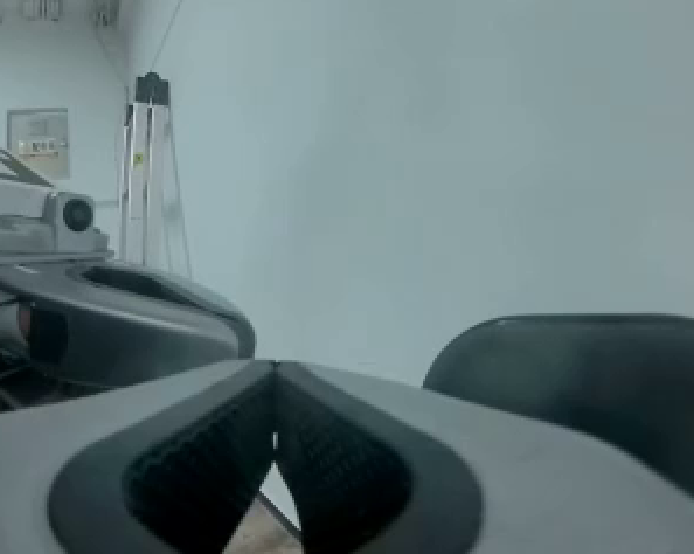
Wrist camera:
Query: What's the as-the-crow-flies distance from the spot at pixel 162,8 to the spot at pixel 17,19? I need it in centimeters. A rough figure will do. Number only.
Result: 183
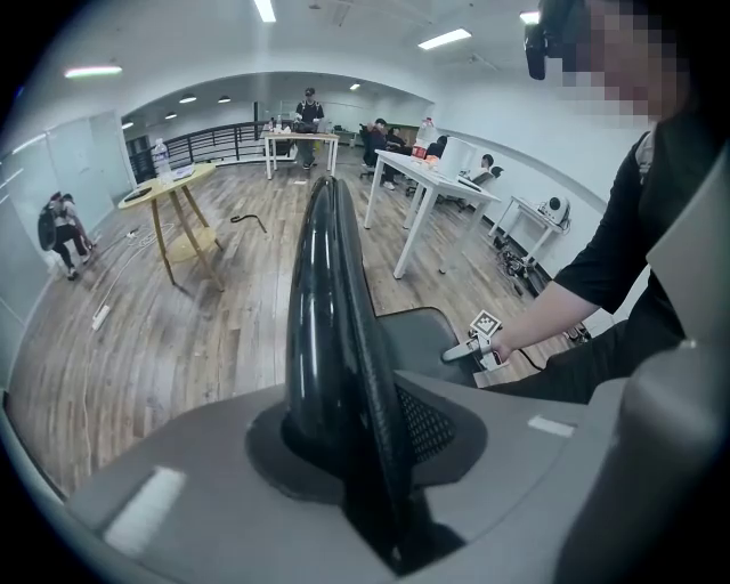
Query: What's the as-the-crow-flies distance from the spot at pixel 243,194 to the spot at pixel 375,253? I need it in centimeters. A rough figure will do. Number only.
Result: 211
